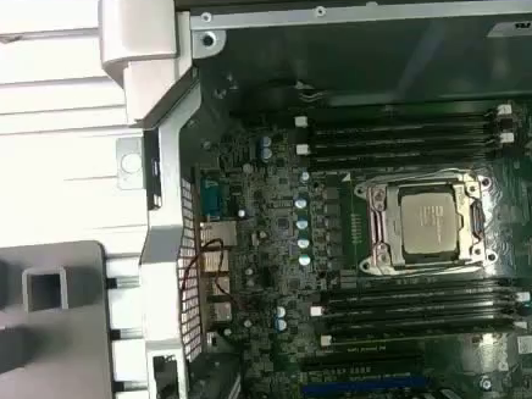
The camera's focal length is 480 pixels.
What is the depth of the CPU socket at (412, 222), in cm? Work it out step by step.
Physical size ≈ 8.4 cm
Edges: (370, 225), (484, 219)
Size in pixels = √((484 − 370)² + (225 − 219)²) = 114 px
Depth = focal length × physical size / size in pixels = 480 × 8.4 / 114 = 35.4 cm
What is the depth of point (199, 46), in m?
0.211
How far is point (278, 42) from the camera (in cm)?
23.5
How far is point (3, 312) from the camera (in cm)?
36.0
